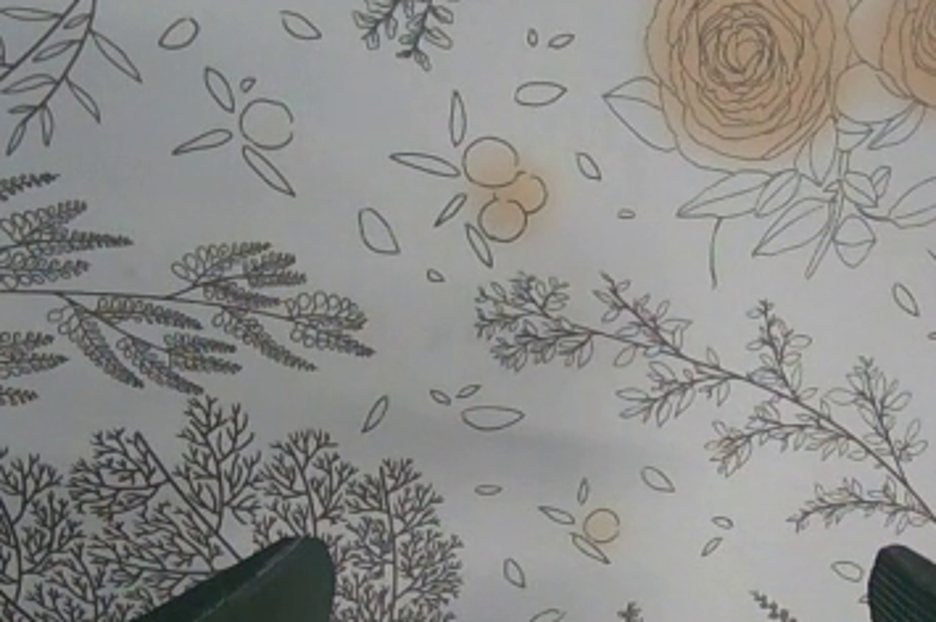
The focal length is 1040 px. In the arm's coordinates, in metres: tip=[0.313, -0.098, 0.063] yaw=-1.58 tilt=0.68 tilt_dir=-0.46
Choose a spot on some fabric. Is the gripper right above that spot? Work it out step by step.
Fabric: pixel (607, 212)
Going straight down, the gripper lands at: (509, 468)
Gap right in the image ≈ 0.019 m
Gap up in the image ≈ 0.046 m
Image right, in the arm's axes = (cos(yaw), sin(yaw)) = (cos(-1.58), sin(-1.58)) = (-0.009, -1.000)
Image up, in the arm's axes = (-sin(yaw), cos(yaw)) = (1.000, -0.009)
Move = gap right * image right + gap up * image up = 0.019 * (-0.009, -1.000) + 0.046 * (1.000, -0.009) = (0.046, -0.019) m
Goal = tip + move = (0.313, -0.098) + (0.046, -0.019) = (0.359, -0.117) m
Distance to move = sqrt(0.046^2 + (-0.019)^2) = 0.050 m
Lined up (within 0.02 m)? 0.050 >= 0.02, so no
